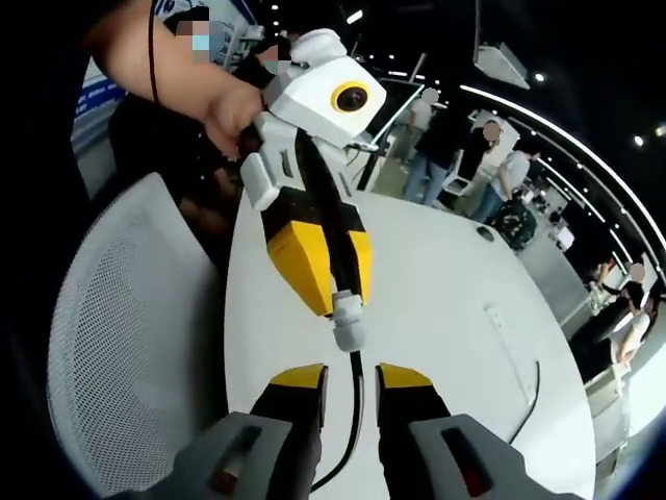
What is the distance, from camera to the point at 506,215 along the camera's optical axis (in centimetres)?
213.8

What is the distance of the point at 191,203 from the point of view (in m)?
0.596

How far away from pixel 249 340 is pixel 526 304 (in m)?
0.861

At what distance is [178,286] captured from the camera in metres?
0.253

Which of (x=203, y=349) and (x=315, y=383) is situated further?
(x=203, y=349)

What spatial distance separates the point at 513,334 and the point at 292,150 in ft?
2.152

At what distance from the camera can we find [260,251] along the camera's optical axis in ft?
1.209

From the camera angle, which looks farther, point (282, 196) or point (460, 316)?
point (460, 316)

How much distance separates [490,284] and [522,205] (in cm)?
233.1

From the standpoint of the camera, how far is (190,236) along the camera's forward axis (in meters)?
0.302

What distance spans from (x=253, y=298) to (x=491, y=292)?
24.63 inches

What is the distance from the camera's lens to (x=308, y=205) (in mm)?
113

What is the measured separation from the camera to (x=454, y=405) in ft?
0.886

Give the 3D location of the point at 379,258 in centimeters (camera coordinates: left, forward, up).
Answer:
(-7.9, 46.5, -0.1)

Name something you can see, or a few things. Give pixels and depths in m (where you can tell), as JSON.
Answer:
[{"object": "gland", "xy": [347, 317], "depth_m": 0.107}, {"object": "cable", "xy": [357, 401]}]

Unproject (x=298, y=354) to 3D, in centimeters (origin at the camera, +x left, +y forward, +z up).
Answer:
(5.9, 26.8, -12.7)

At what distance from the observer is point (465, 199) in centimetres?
293.6
